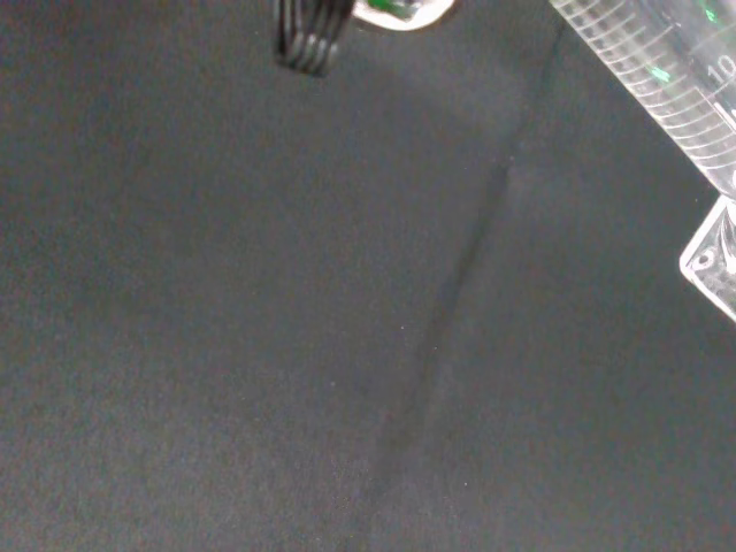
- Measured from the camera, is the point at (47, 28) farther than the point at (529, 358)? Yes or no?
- No.
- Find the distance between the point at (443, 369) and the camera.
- Around 30.2 cm.
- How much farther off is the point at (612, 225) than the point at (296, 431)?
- Around 4.9 cm.
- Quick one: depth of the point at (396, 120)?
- Around 28.8 cm.
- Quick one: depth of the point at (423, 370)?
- Around 29.9 cm.
